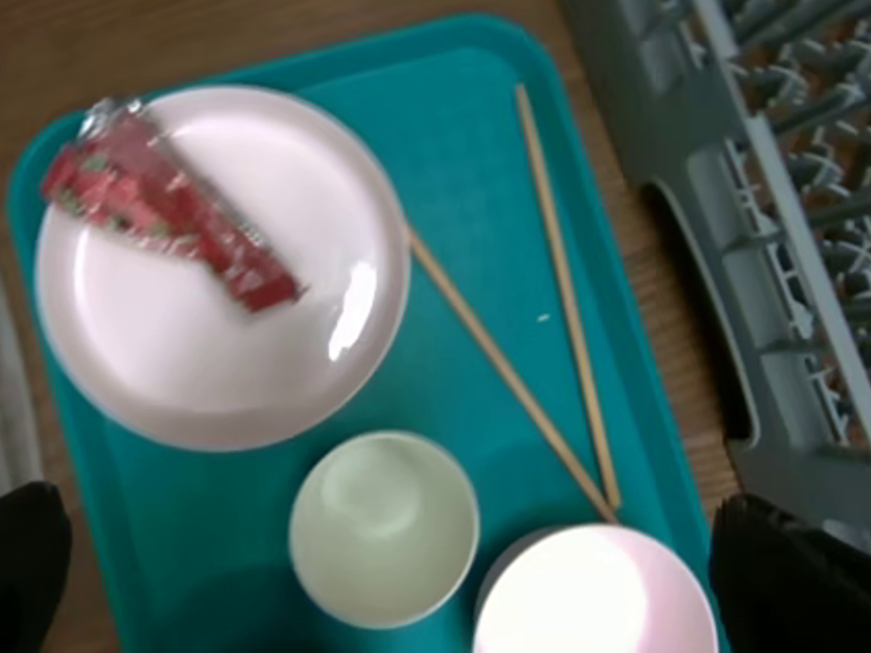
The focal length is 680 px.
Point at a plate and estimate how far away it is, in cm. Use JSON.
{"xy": [214, 377], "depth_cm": 35.0}
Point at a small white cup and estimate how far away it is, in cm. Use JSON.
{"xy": [383, 519], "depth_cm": 35.0}
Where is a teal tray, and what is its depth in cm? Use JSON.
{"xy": [416, 83], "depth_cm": 37.7}
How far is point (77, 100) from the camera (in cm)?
36.4
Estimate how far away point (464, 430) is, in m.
0.362
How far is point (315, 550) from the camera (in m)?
0.271
